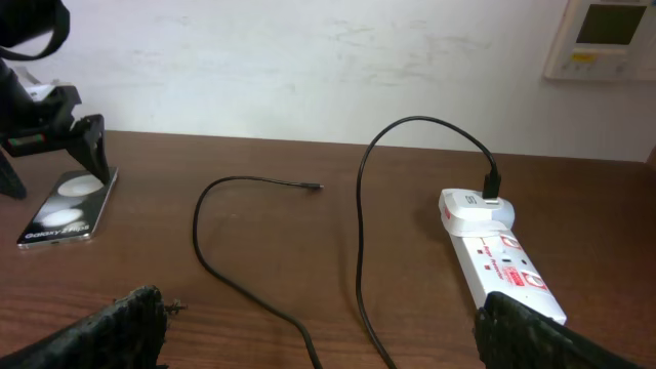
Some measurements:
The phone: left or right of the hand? Easy: left.
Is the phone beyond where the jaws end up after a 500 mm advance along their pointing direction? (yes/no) No.
